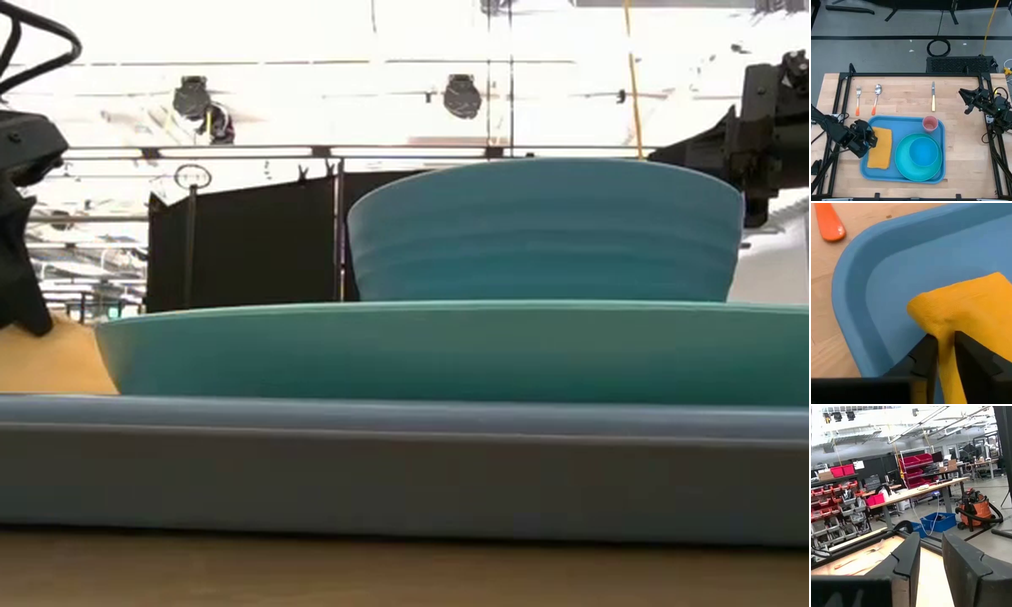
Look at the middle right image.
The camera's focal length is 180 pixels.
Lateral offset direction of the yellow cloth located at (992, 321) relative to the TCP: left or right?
right
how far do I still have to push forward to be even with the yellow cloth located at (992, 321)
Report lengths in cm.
2.0
